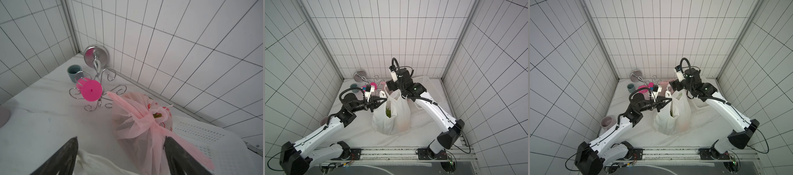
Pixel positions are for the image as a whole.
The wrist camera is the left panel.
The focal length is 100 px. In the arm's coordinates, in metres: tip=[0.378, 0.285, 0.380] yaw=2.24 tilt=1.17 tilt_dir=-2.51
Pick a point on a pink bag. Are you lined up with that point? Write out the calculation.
Pink bag: at (143, 121)
Spot straight below the gripper: (112, 168)
Error right in the picture: about 0.077 m
Error up in the picture: about 0.089 m
Picture right, in the arm's axes = (cos(yaw), sin(yaw)) = (cos(2.24), sin(2.24)) = (-0.620, 0.784)
Picture up, in the arm's axes = (-sin(yaw), cos(yaw)) = (-0.784, -0.620)
Move = error right * picture right + error up * picture up = 0.077 * (-0.620, 0.784) + 0.089 * (-0.784, -0.620) = (-0.118, 0.005) m
New position = tip + move = (0.378, 0.285) + (-0.118, 0.005) = (0.260, 0.290) m
Distance to move = sqrt((-0.118)^2 + 0.005^2) = 0.118 m
Lined up (within 0.02 m)? 0.118 >= 0.02, so no
